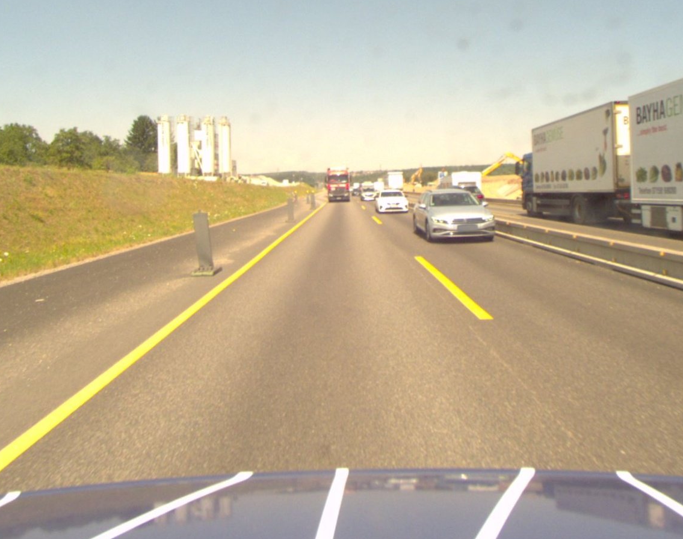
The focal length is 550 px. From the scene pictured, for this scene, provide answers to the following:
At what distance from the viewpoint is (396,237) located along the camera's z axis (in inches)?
720

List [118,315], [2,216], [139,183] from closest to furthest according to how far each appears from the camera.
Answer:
[118,315] → [2,216] → [139,183]

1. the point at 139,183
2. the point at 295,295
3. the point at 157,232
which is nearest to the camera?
the point at 295,295

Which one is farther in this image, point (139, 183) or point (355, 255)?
point (139, 183)

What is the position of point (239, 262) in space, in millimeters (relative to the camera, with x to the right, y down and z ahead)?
(-2433, -205, 13095)

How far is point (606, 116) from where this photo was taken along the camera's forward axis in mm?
16861

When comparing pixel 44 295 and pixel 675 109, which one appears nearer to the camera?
pixel 44 295

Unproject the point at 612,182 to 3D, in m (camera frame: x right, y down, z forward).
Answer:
(8.45, -2.75, 16.89)

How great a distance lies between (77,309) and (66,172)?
2126 cm

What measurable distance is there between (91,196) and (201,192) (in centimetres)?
2023

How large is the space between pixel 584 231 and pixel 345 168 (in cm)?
4795

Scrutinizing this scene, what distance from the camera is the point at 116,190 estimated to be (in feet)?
98.3

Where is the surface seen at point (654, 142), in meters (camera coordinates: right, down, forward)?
(8.36, -3.42, 14.31)

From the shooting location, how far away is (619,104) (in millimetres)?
15988

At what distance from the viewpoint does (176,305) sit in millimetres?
8508

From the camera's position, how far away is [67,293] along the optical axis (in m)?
9.97

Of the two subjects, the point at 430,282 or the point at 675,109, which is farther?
the point at 675,109

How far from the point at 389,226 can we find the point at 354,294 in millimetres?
14109

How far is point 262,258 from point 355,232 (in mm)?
7205

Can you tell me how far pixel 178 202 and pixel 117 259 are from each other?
23.3m

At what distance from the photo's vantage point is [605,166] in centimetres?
1728

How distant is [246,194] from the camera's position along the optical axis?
62.2 metres

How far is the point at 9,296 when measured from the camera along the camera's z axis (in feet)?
32.6
